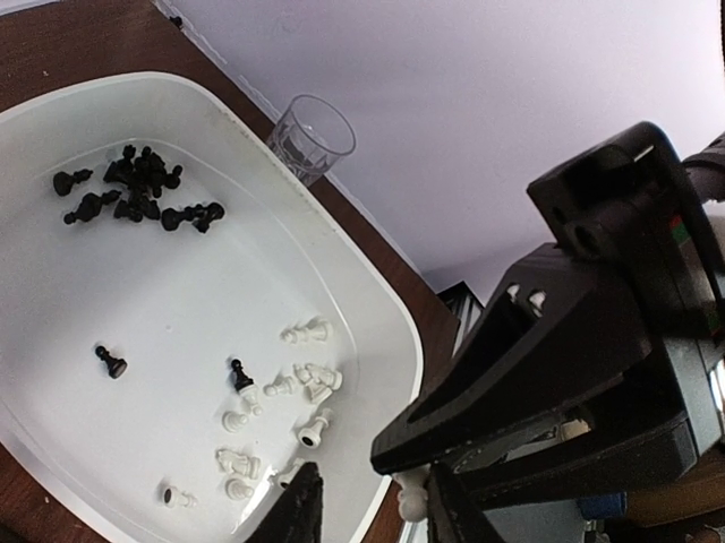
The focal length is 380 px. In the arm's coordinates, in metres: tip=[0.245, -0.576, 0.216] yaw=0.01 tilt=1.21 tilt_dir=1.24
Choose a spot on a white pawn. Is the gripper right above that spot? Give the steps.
White pawn: at (308, 436)
Where the gripper would land: (376, 480)
Gap right in the picture ≈ 0.089 m (measured parallel to the ground, though from here the point appears left of the landing spot)
Gap up in the picture ≈ 0.061 m
Picture right, in the arm's axes = (cos(yaw), sin(yaw)) = (cos(0.01), sin(0.01)) = (1.000, 0.010)
Picture up, in the arm's axes = (-sin(yaw), cos(yaw)) = (-0.010, 1.000)
Move = gap right × picture right + gap up × picture up = 0.089 × (1.000, 0.010) + 0.061 × (-0.010, 1.000) = (0.088, 0.062) m
Goal = tip + move = (0.245, -0.576) + (0.088, 0.062) = (0.333, -0.514) m
Distance to move = √(0.088² + 0.062²) = 0.108 m
Lined up (within 0.02 m)? 0.108 ≥ 0.02, so no
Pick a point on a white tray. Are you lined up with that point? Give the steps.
White tray: at (182, 300)
Where the gripper would land: (376, 480)
Gap right in the picture ≈ -0.035 m
Gap up in the picture ≈ 0.141 m
Picture right, in the arm's axes = (cos(yaw), sin(yaw)) = (cos(0.01), sin(0.01)) = (1.000, 0.010)
Picture up, in the arm's axes = (-sin(yaw), cos(yaw)) = (-0.010, 1.000)
Move = gap right × picture right + gap up × picture up = -0.035 × (1.000, 0.010) + 0.141 × (-0.010, 1.000) = (-0.036, 0.141) m
Goal = tip + move = (0.245, -0.576) + (-0.036, 0.141) = (0.209, -0.435) m
Distance to move = √((-0.036)² + 0.141²) = 0.146 m
Lined up (within 0.02 m)? 0.146 ≥ 0.02, so no
